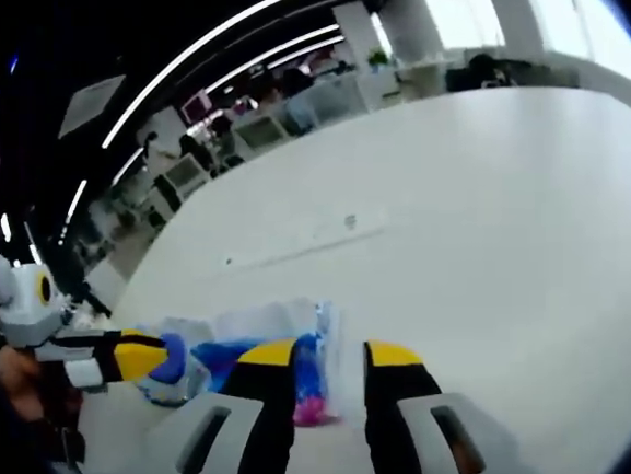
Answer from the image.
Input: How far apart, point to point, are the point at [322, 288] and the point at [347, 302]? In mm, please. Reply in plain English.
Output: From the point at [322, 288] to the point at [347, 302] it is 36 mm.
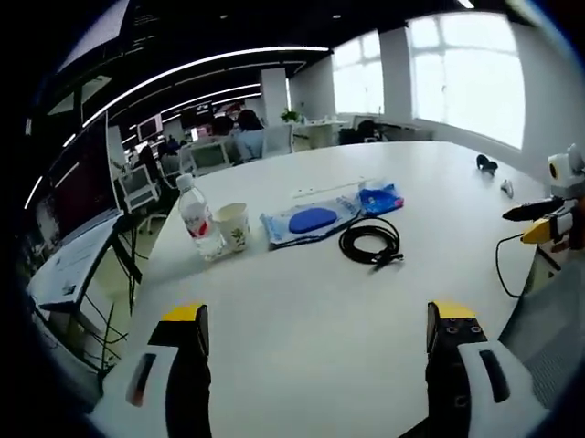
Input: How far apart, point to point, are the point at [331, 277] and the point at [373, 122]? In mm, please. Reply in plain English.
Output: From the point at [331, 277] to the point at [373, 122] it is 2679 mm.
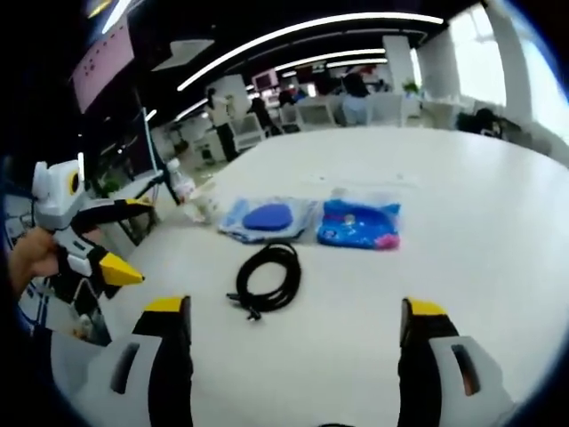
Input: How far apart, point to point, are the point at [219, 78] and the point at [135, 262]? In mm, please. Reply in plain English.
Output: From the point at [219, 78] to the point at [135, 262] it is 5690 mm.
